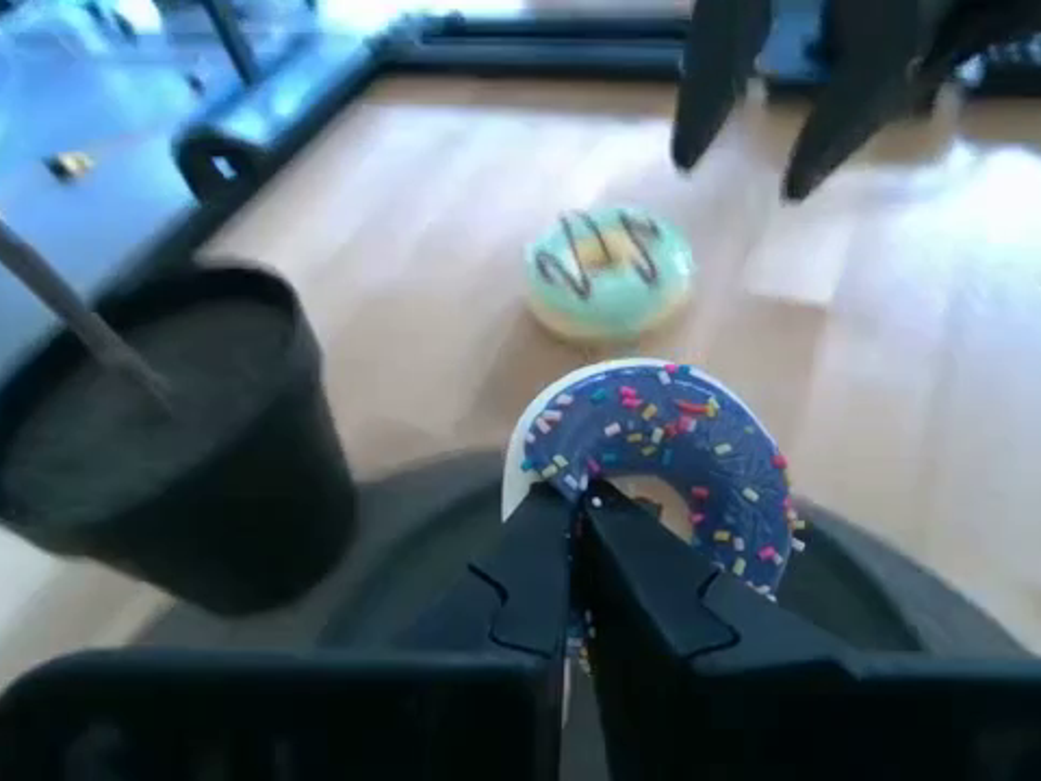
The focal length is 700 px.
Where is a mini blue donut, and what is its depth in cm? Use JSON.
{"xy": [647, 419], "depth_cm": 10.6}
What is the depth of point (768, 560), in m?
0.106
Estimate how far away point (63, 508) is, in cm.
21.8
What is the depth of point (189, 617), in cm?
28.3
